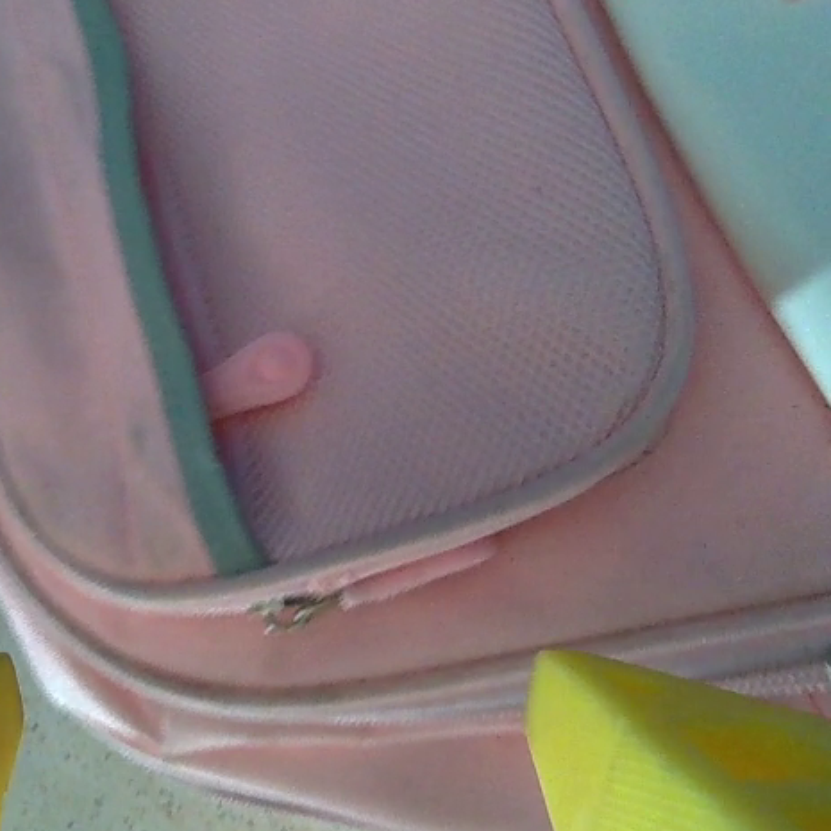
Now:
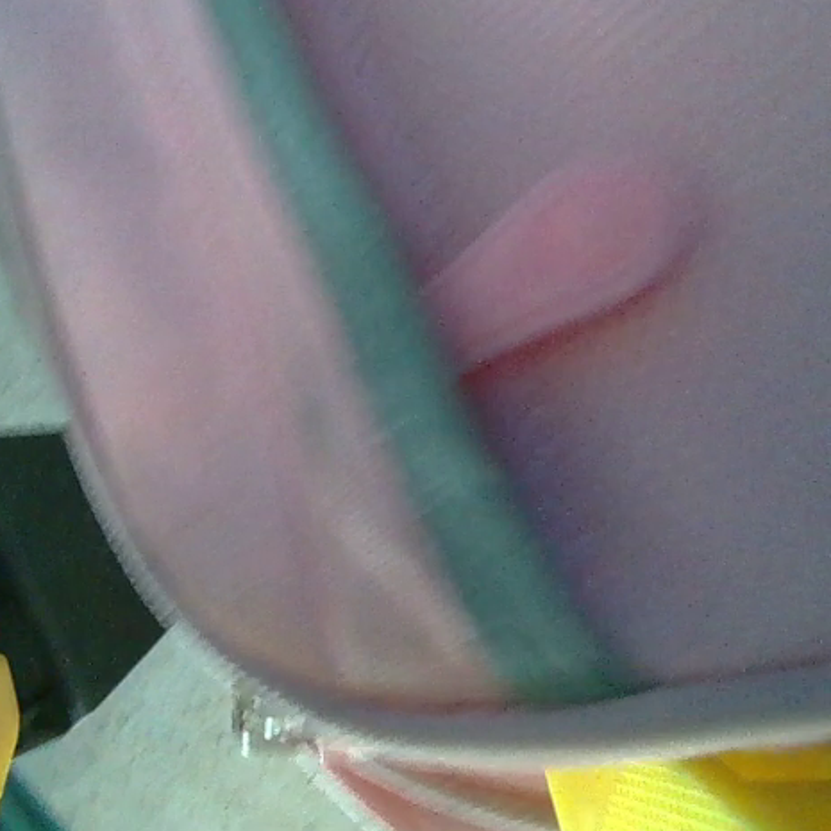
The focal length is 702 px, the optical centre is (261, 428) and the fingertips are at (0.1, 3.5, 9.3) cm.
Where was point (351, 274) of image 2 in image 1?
[167, 363]
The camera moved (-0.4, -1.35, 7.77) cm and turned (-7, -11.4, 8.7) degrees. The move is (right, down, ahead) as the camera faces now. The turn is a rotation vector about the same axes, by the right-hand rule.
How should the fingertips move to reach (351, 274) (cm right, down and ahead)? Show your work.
Same point in image 1: (167, 363)
Lens distortion: small
With the camera's turn undone = (167, 363) rotated by (7, 11.4, -8.7) degrees = (291, 281)
Disparity in x = 291 − 351 = -60 px
Pixels from centre = 291 − 261 = 30 px
Depth = (focal length × move right − pixels from centre × move ahead) / disparity = (702 × (-0.4) − 30 × 7.77) / (-60) = (-280.8 − 233.1) / (-60) = -513.9 / (-60) = 8.6 cm
Right of the camera = (x − centre x) × depth / focal length = (351 − 261) × 8.6 / 702 = 1.1 cm
Down from the camera = (y − centre y) × depth / focal length = (274 − 428) × 8.6 / 702 = -1.9 cm
Offset = (right, down, depth) − fingertips = (1.1, -1.9, 8.6) − (0.1, 3.5, 9.3) = (1.0, -5.4, -0.7) cm
Between the fingers? no
